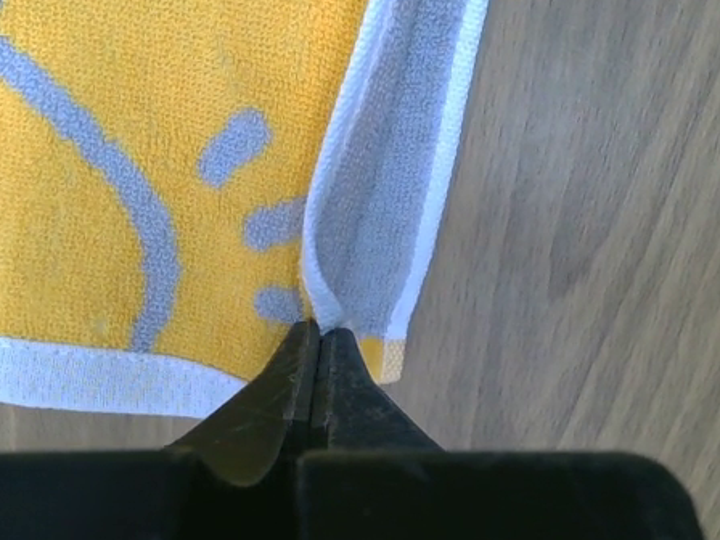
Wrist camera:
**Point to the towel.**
(135,82)

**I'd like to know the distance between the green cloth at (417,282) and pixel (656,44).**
Can't see any green cloth

